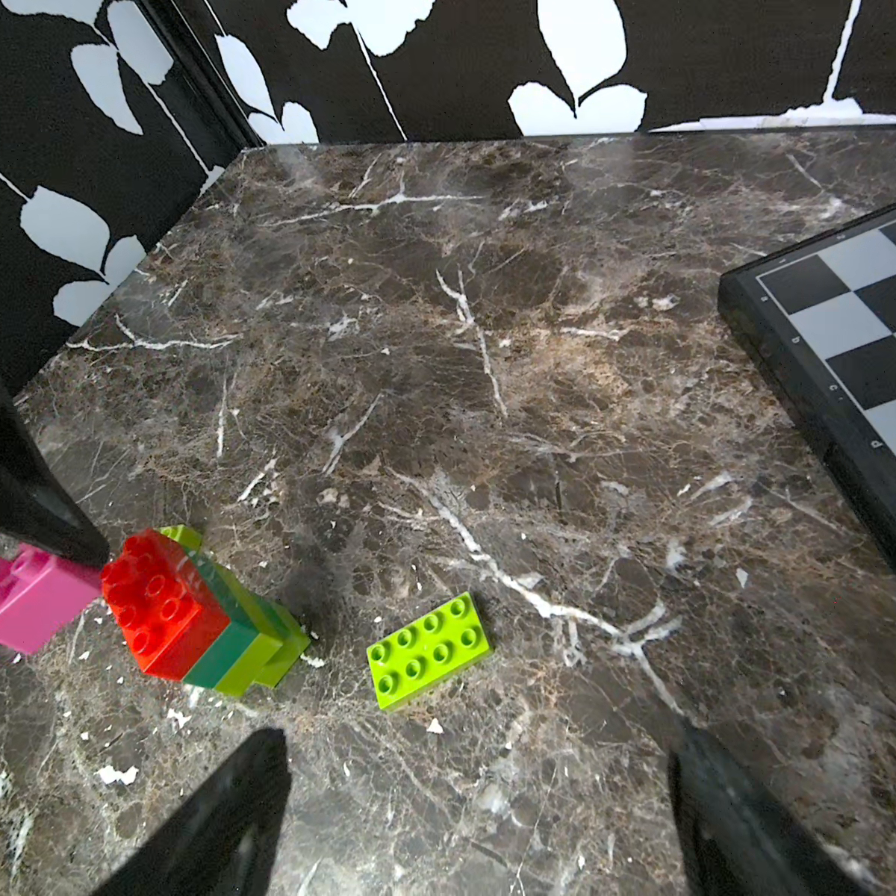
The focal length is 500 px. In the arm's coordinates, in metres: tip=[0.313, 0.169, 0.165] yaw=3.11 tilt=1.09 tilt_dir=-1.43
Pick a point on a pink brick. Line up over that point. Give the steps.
Pink brick: at (34, 592)
Where the gripper would land: (587, 796)
Offset right in the image ≈ -0.167 m
Offset up in the image ≈ 0.051 m
Image right, in the arm's axes = (cos(yaw), sin(yaw)) = (cos(3.11), sin(3.11)) = (-1.000, 0.032)
Image up, in the arm's axes = (-sin(yaw), cos(yaw)) = (-0.032, -1.000)
Move = offset right × image right + offset up × image up = -0.167 × (-1.000, 0.032) + 0.051 × (-0.032, -1.000) = (0.165, -0.056) m
New position = tip + move = (0.313, 0.169) + (0.165, -0.056) = (0.478, 0.113) m
Length of the move = √(0.165² + (-0.056)²) = 0.174 m
Lined up before the move (within 0.02 m)? 0.174 ≥ 0.02, so no
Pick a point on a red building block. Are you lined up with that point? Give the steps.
Red building block: at (169, 614)
Where the gripper would land: (587, 796)
Offset right in the image ≈ -0.155 m
Offset up in the image ≈ 0.057 m
Image right, in the arm's axes = (cos(yaw), sin(yaw)) = (cos(3.11), sin(3.11)) = (-1.000, 0.032)
Image up, in the arm's axes = (-sin(yaw), cos(yaw)) = (-0.032, -1.000)
Move = offset right × image right + offset up × image up = -0.155 × (-1.000, 0.032) + 0.057 × (-0.032, -1.000) = (0.153, -0.062) m
New position = tip + move = (0.313, 0.169) + (0.153, -0.062) = (0.466, 0.107) m
Length of the move = √(0.153² + (-0.062)²) = 0.165 m
Lined up (within 0.02 m)? 0.165 ≥ 0.02, so no
